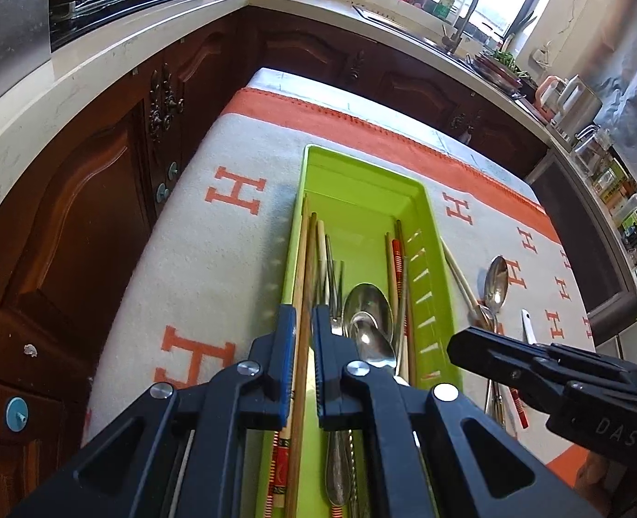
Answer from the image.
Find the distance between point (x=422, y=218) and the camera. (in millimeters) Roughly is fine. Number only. 242
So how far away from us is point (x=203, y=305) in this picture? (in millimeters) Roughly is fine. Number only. 176
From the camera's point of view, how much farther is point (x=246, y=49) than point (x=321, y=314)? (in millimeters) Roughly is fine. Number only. 475
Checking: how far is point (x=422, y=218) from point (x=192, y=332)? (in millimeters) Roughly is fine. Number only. 207
